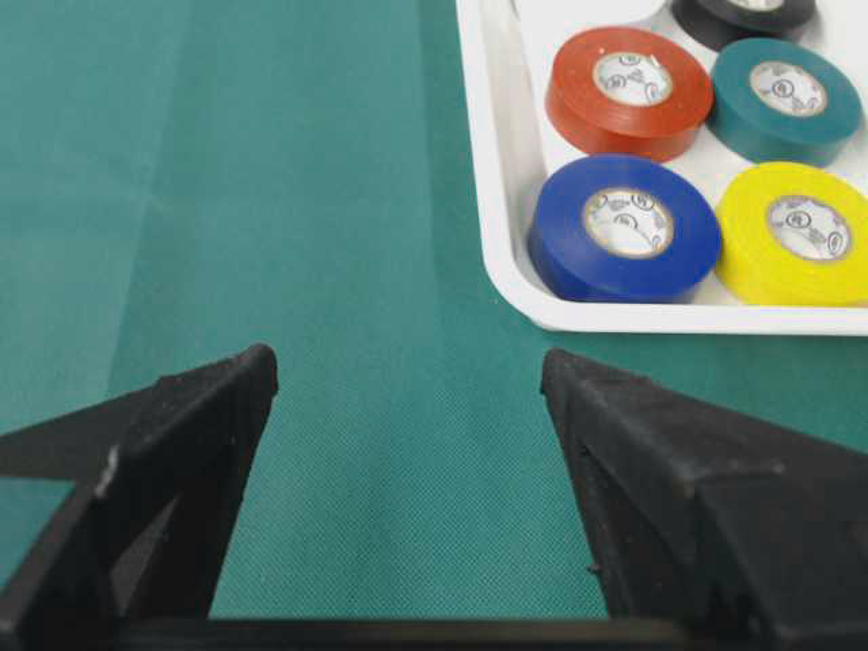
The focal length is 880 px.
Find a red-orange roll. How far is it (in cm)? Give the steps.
Position in the image: (628, 94)
Edges: (551, 83), (712, 102)
Size in the image = sqrt((712 - 551)**2 + (102 - 83)**2) = 162 px
Actual size ~ 7.4 cm
Depth = focal length * actual size / size in the image = 880 * 7.4 / 162 = 40.2 cm
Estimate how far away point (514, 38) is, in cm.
44.1
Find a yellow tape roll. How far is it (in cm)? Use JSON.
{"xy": [794, 223], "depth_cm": 37.7}
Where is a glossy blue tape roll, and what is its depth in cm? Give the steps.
Position in the image: (625, 231)
Edges: (532, 228), (718, 228)
Size in the image = 718 - 532 = 186 px
Actual size ~ 7.7 cm
Depth = focal length * actual size / size in the image = 880 * 7.7 / 186 = 36.4 cm
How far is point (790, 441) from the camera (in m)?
0.10
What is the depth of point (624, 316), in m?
0.31
